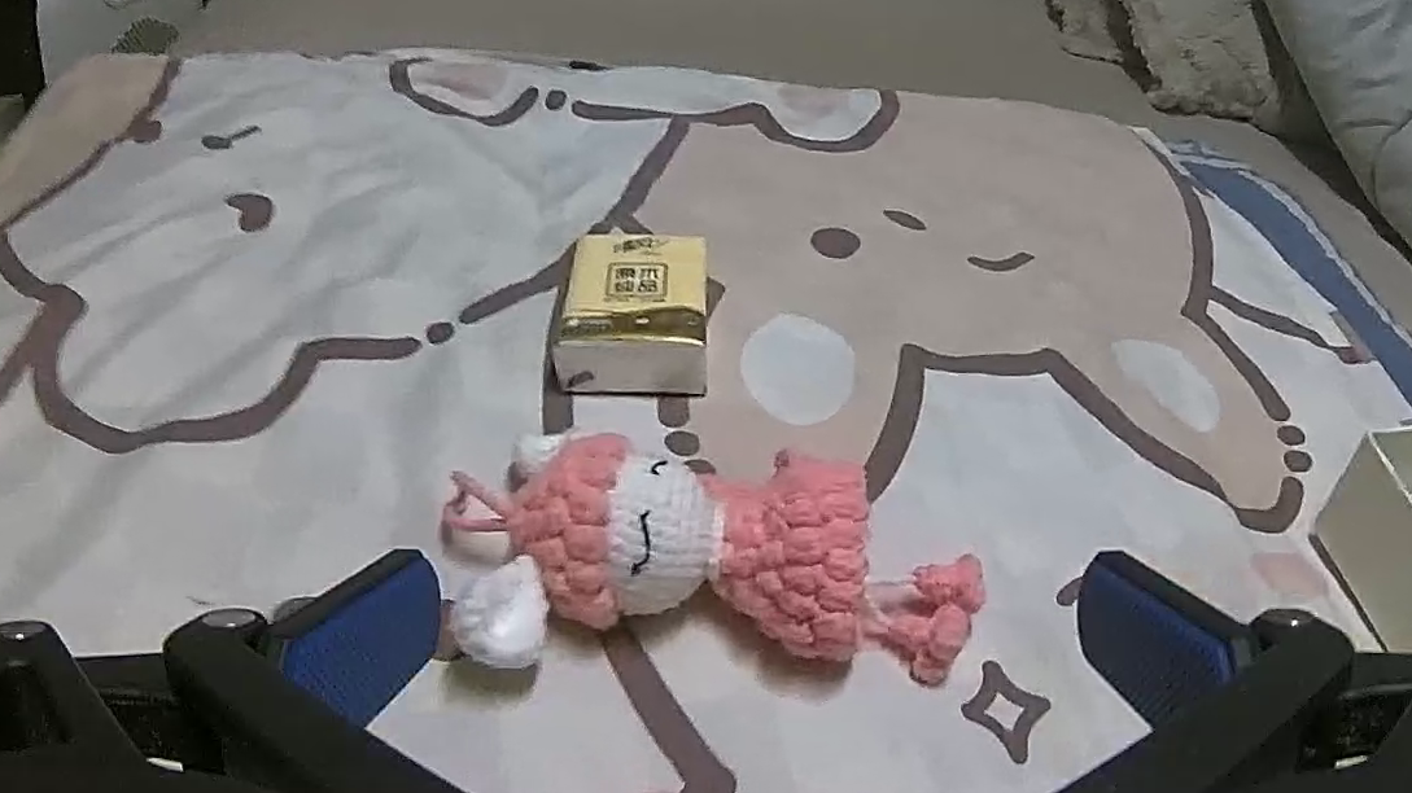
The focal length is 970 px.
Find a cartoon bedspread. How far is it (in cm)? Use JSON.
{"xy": [210, 373], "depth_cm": 31.4}
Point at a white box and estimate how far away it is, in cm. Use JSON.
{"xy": [1362, 531], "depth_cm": 30.6}
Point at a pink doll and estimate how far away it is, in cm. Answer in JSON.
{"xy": [613, 531], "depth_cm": 24.8}
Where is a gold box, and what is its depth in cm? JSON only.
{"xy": [634, 292], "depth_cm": 35.5}
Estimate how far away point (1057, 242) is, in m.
0.477
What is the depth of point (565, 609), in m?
0.251
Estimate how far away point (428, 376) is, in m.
0.338
